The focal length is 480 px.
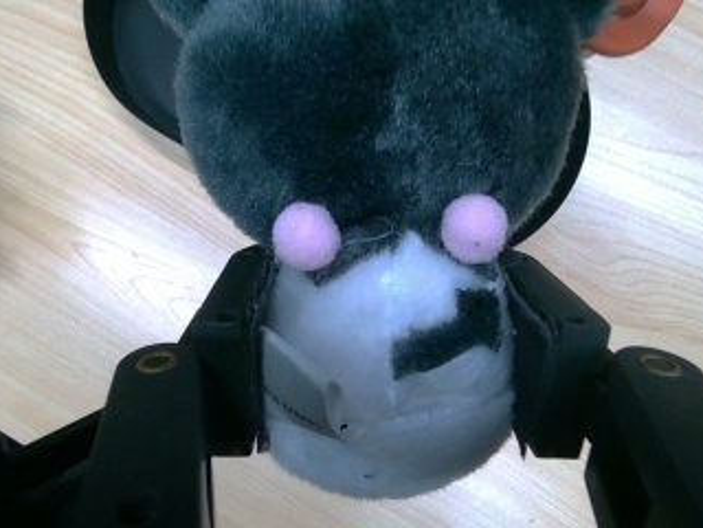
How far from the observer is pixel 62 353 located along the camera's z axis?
310 millimetres

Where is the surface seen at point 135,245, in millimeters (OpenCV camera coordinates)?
(-139, -12, 302)

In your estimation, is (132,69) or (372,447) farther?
(132,69)

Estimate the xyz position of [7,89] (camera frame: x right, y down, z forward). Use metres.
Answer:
(-0.225, -0.114, 0.304)

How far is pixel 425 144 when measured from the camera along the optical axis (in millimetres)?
68

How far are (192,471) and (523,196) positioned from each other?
0.060 meters

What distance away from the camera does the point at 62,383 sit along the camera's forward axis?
311mm

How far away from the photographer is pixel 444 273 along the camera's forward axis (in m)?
0.074

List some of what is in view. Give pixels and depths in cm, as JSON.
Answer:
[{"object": "plush toy", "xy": [381, 122], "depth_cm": 6.7}]

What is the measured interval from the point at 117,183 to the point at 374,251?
279 millimetres

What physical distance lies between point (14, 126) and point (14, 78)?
31 mm

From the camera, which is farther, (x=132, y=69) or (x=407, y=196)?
(x=132, y=69)

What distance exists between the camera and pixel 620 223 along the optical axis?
27.5cm

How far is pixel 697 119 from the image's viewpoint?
27.0 centimetres

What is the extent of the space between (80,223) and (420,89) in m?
0.303

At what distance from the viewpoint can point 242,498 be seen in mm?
303

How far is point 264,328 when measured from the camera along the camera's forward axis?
0.263ft

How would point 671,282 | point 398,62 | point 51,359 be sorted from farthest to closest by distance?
point 51,359
point 671,282
point 398,62
